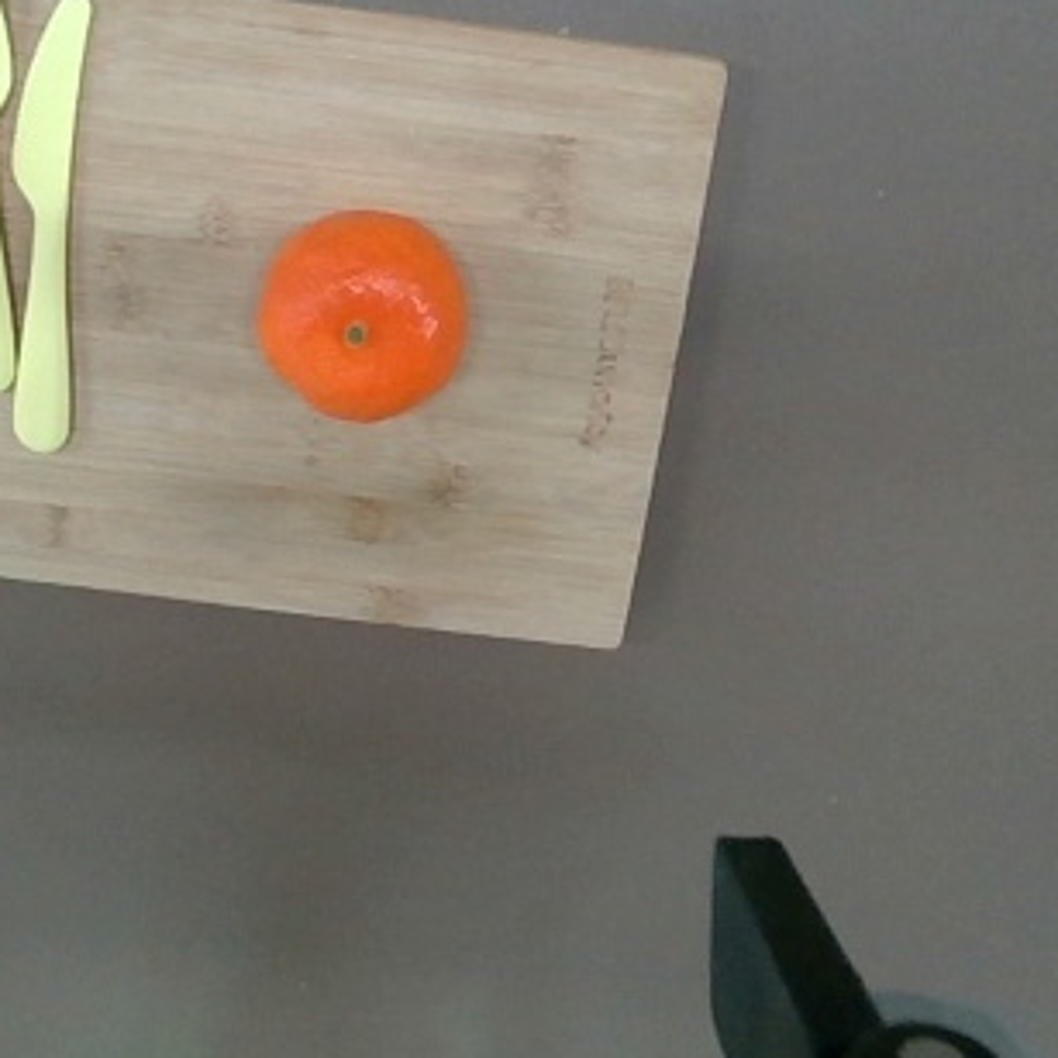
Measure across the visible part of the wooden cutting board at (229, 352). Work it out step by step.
Physical size ≈ 23.7 cm
Edge pixels: (199, 597), (274, 2)
Size in pixels = √((274 - 199)² + (597 - 2)²) = 600 px
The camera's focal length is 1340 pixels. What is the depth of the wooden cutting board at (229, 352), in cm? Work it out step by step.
Distance from the camera = focal length × physical size / size in pixels = 1340 × 23.7 / 600 = 52.9 cm
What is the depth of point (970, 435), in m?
0.534
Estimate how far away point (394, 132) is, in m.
0.492
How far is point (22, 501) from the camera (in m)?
0.535
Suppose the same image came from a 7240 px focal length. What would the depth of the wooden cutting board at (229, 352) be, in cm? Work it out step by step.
Distance from the camera = focal length × physical size / size in pixels = 7240 × 23.7 / 600 = 286.0 cm
